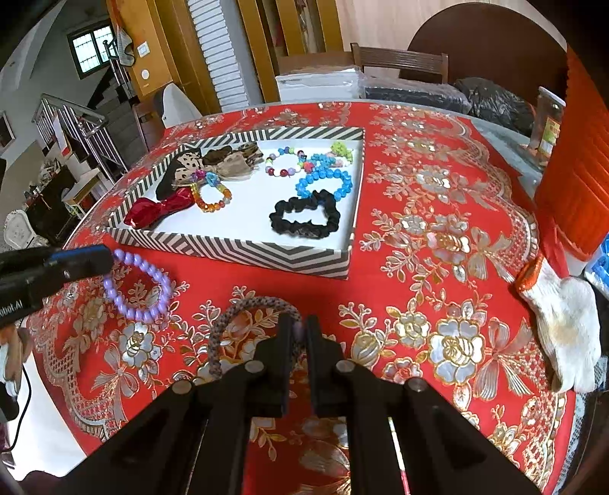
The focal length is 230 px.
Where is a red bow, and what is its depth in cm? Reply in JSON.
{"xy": [144, 212], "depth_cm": 25.5}
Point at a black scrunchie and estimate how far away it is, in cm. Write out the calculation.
Position in the image: (324, 198)
Edges: (272, 227), (336, 209)
Span in the image = √((336 - 272)² + (227 - 209)²) = 66 px
Actual span ≈ 6.3 cm
Distance from the camera = focal length × actual span / span in the image = 230 × 6.3 / 66 = 22.0 cm
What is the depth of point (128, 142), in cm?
203.4
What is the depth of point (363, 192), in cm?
24.7
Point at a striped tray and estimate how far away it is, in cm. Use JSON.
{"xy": [320, 262], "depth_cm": 17.1}
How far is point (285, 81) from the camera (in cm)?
56.9
